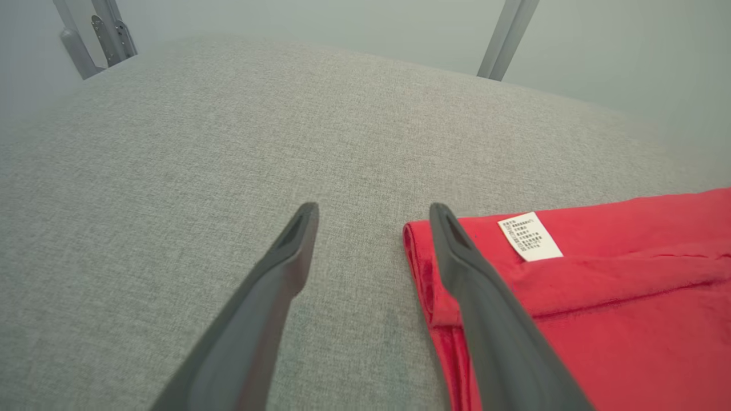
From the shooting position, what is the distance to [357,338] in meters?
0.138

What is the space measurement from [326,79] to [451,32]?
0.452m

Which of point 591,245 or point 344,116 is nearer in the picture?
point 591,245

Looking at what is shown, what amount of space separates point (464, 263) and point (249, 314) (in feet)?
0.196

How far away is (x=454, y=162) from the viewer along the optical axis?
22.8 cm

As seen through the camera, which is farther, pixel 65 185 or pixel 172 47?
pixel 172 47

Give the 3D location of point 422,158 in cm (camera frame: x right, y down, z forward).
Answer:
(4.5, -3.2, 22.5)

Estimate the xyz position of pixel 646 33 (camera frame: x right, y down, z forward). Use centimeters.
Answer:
(58.7, -35.0, 54.4)

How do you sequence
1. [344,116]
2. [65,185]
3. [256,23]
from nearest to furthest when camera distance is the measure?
[65,185] → [344,116] → [256,23]

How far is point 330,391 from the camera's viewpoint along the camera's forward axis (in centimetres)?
12.4

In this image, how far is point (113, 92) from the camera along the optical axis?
244 millimetres

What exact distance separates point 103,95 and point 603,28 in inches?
32.74

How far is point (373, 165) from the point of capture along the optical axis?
0.697 feet

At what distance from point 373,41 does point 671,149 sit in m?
0.560

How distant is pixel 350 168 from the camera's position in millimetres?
207

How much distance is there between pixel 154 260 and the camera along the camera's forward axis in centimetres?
14.7

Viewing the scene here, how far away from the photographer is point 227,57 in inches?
12.24

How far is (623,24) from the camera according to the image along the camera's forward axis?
0.537m

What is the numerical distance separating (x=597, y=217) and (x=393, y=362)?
0.182 metres

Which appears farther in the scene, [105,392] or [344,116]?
[344,116]

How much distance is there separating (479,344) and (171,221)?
0.173 m

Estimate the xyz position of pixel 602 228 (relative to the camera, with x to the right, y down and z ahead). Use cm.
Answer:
(16.7, 2.1, 19.3)

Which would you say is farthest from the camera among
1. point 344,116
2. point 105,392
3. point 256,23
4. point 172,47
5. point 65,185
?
point 256,23
